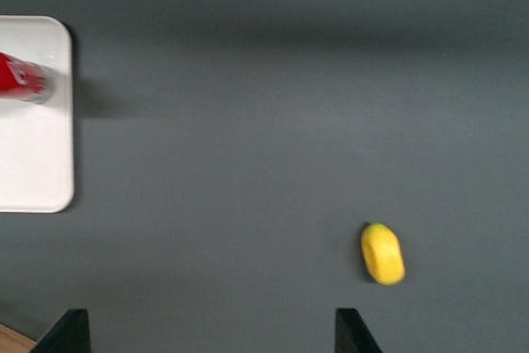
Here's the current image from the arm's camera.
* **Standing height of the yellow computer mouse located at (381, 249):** 6 centimeters
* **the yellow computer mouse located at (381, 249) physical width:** 5 centimeters
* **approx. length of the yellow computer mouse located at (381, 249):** 8 centimeters
